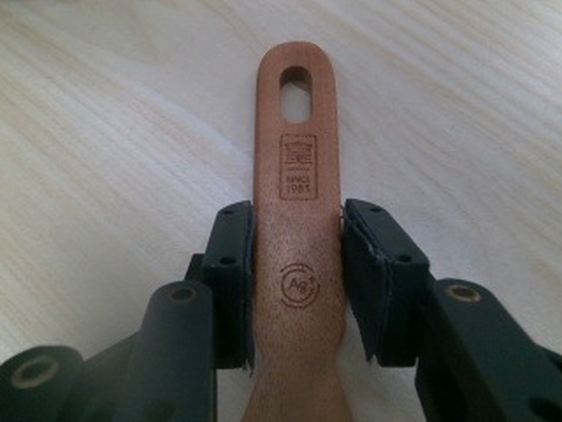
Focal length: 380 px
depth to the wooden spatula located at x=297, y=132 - 9.8 cm.
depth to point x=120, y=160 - 12.0 cm.
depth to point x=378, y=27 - 13.4 cm.
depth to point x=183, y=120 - 12.4 cm.
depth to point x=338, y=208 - 9.3 cm.
